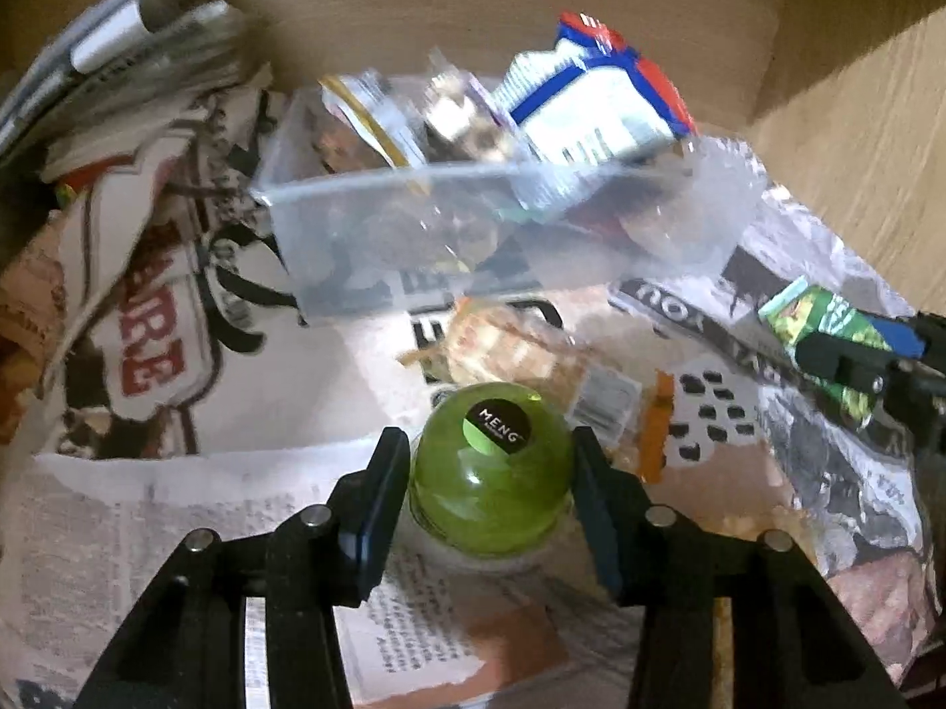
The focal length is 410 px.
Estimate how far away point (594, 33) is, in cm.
14.2
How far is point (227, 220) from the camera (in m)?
0.209
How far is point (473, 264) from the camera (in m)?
0.183
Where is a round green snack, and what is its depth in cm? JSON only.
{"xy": [491, 475], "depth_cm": 9.1}
